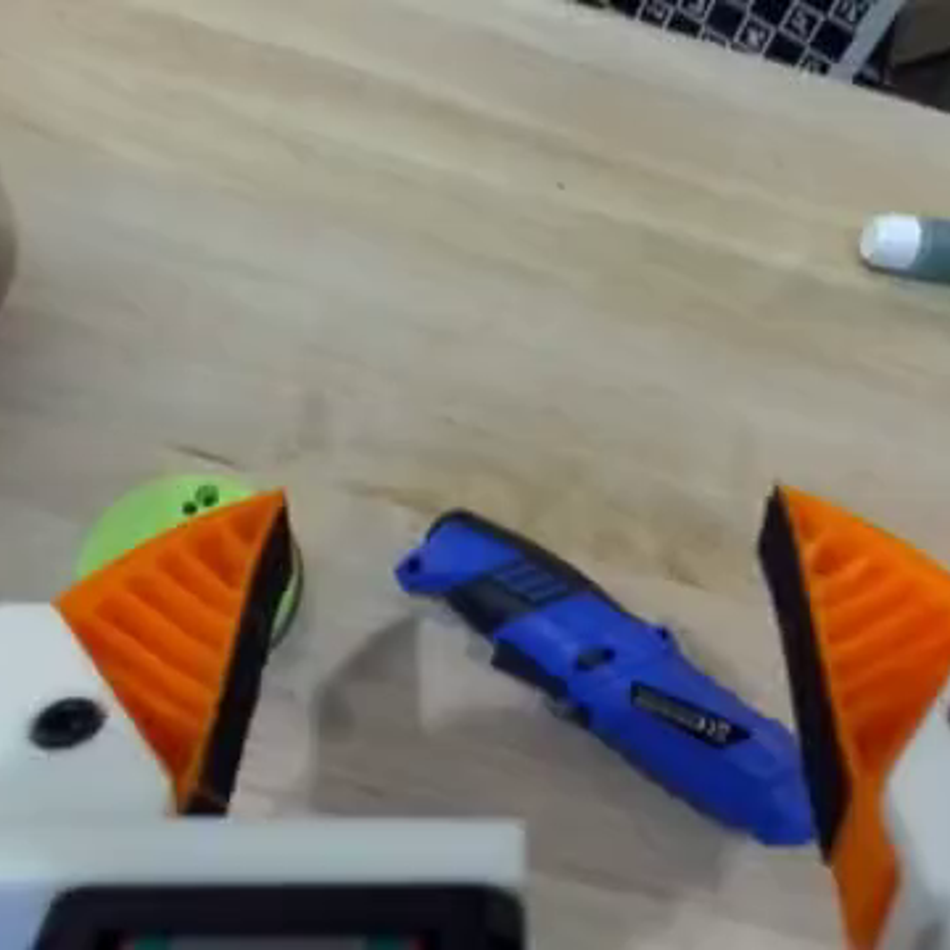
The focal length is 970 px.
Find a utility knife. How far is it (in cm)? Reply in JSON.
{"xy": [613, 676], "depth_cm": 36.2}
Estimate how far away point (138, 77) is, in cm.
50.0
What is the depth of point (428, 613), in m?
0.433
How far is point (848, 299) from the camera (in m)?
0.511
